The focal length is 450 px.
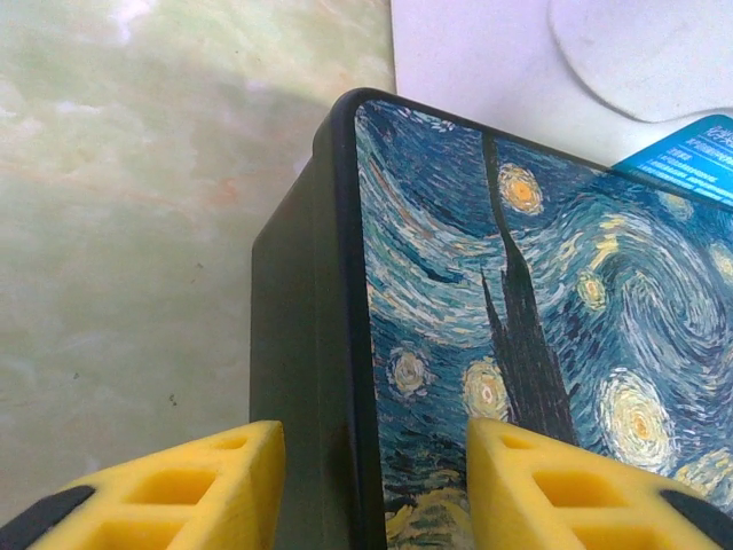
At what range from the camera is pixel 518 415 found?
0.103 metres

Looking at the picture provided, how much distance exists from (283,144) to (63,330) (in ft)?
0.372

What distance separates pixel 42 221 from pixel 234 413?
89 mm

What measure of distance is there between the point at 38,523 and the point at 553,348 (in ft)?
0.355

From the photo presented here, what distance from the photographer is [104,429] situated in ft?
0.442

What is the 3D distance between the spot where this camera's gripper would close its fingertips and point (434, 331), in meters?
0.023

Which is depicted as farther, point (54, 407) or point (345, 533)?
point (54, 407)

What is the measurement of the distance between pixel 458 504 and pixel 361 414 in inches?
1.06

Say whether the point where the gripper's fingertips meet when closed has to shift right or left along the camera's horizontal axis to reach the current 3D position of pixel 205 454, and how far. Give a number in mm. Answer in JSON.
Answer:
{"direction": "left", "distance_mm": 28}

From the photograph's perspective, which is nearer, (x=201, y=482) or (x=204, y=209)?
(x=201, y=482)

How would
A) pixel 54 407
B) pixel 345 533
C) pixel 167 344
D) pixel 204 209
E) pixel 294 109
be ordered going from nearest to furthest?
pixel 345 533, pixel 54 407, pixel 167 344, pixel 204 209, pixel 294 109

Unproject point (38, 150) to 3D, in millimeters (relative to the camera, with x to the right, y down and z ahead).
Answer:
(-112, -42, 152)

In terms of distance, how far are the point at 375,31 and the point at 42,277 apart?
212mm

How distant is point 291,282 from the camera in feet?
0.416

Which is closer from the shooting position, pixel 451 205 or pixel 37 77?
pixel 451 205

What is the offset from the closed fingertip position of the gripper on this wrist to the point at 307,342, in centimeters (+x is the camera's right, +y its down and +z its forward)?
(-1.6, -1.3, 1.5)

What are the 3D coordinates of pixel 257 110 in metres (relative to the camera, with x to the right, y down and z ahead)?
(-0.049, -0.073, 0.200)

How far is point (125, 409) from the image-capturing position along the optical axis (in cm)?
13.9

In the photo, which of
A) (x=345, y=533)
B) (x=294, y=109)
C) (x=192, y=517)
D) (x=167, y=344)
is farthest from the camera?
(x=294, y=109)

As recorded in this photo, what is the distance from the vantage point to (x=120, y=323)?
0.480 ft

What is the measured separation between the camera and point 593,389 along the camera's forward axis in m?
0.118

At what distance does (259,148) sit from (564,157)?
122 millimetres

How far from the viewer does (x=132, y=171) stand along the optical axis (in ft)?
0.540

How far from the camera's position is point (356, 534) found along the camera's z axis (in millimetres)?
78

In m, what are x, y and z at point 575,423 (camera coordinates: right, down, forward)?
(0.052, 0.037, 0.110)

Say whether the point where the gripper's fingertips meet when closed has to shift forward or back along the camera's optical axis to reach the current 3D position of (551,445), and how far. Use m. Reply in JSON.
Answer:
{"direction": "back", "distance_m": 0.018}

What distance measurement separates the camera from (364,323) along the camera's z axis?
92mm
